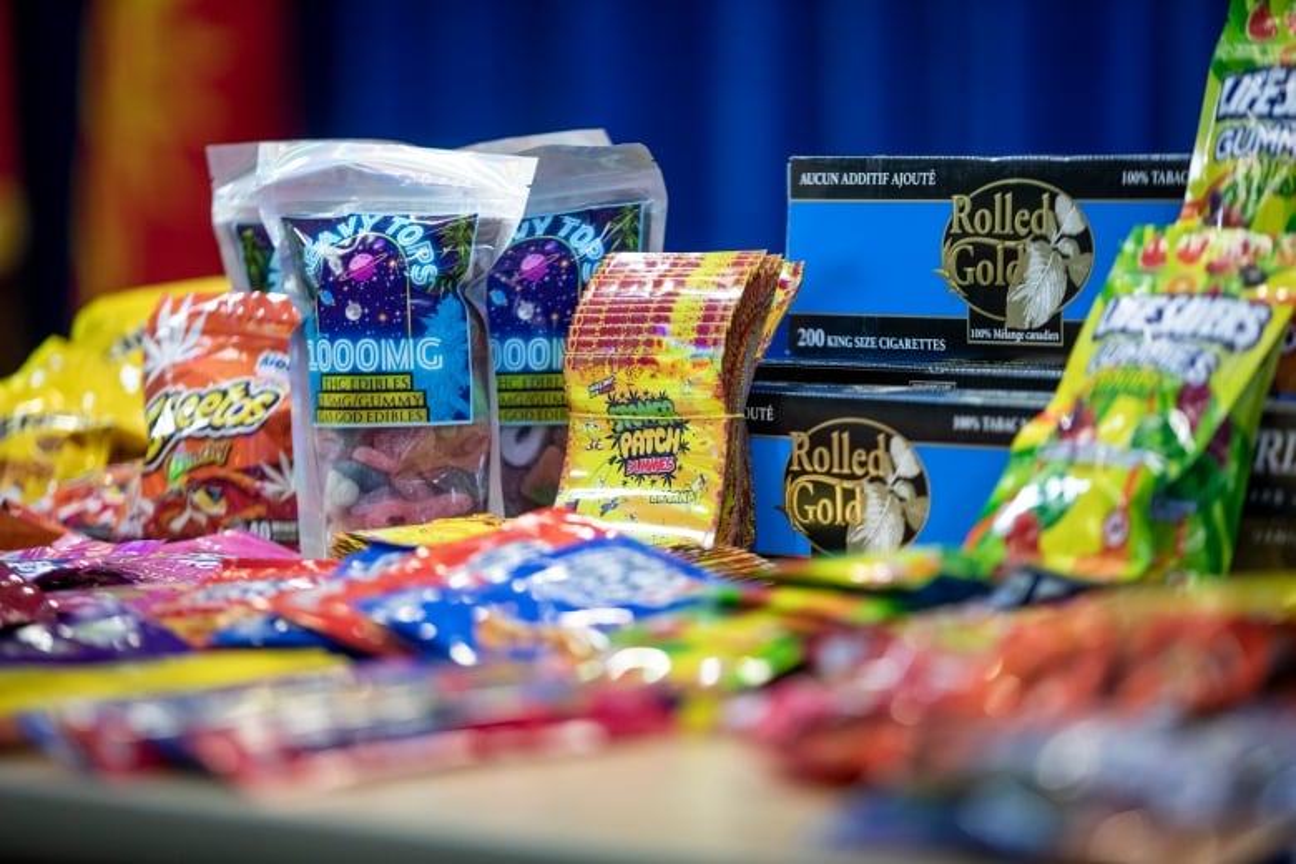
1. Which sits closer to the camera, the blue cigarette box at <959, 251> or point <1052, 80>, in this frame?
The blue cigarette box at <959, 251>.
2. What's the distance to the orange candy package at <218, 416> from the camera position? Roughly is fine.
132 cm.
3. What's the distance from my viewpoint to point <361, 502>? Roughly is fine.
122 cm.
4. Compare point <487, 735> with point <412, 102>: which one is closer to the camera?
Point <487, 735>.
